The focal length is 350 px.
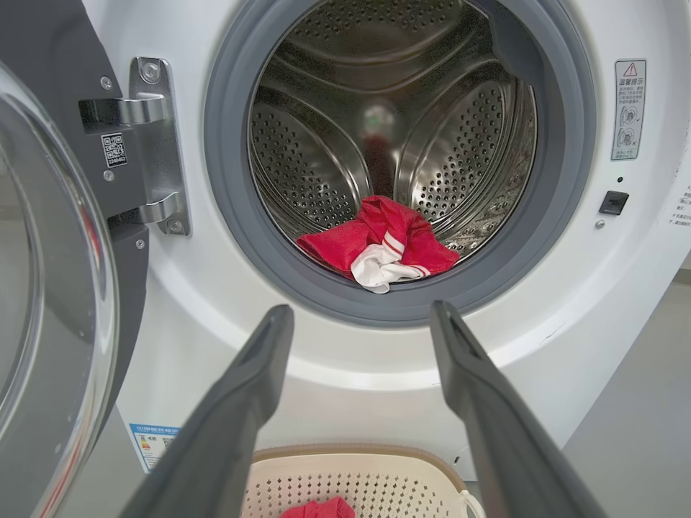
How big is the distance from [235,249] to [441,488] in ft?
1.162

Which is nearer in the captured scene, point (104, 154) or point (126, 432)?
point (104, 154)

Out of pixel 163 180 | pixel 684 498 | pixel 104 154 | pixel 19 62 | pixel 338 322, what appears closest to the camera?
pixel 19 62

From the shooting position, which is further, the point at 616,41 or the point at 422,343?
the point at 422,343

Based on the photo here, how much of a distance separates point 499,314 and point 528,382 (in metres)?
0.102

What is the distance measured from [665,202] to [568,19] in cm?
18.6

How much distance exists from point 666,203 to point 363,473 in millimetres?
451

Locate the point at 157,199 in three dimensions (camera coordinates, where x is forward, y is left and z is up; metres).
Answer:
(0.304, 0.158, 0.050)

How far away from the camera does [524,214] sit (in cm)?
35.6

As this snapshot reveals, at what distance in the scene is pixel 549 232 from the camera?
1.088ft

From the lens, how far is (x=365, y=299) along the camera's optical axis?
386 mm

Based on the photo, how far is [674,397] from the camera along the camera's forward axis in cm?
72.4

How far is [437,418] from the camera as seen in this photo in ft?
1.456

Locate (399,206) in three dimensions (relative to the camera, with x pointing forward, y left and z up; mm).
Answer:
(448, -67, 68)

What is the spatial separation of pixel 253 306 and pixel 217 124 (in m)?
0.181

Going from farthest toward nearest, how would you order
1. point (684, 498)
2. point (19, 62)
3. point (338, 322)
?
point (684, 498)
point (338, 322)
point (19, 62)

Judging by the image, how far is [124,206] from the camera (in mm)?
260

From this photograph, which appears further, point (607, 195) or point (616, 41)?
point (607, 195)

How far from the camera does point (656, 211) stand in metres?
0.303

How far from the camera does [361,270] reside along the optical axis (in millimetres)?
414

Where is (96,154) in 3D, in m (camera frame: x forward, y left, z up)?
(0.228, 0.158, 0.066)

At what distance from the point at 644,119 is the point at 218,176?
0.371 m

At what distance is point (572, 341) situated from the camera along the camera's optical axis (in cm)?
37.7
